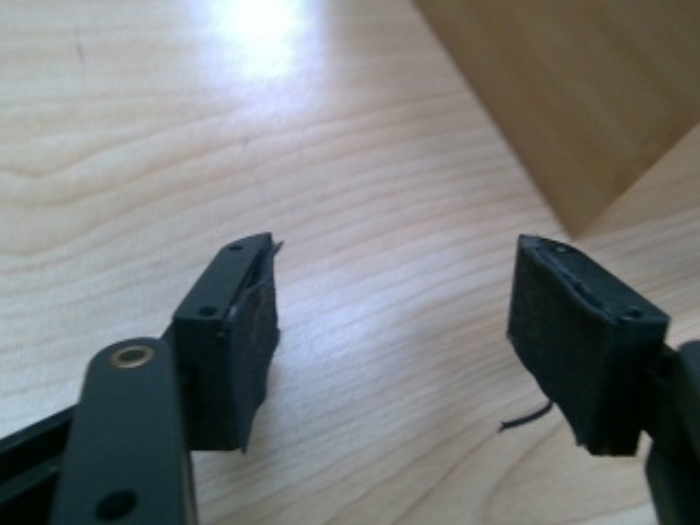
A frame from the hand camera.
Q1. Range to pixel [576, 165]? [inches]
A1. approx. 5.5 inches

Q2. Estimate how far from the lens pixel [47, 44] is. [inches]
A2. approx. 6.0 inches

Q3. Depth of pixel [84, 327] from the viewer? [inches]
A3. approx. 4.5 inches

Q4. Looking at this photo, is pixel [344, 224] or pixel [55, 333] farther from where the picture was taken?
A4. pixel [344, 224]

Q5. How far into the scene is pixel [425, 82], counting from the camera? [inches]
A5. approx. 6.9 inches

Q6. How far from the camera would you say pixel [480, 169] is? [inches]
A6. approx. 6.2 inches

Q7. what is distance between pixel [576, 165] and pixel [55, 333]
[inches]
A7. approx. 5.8 inches

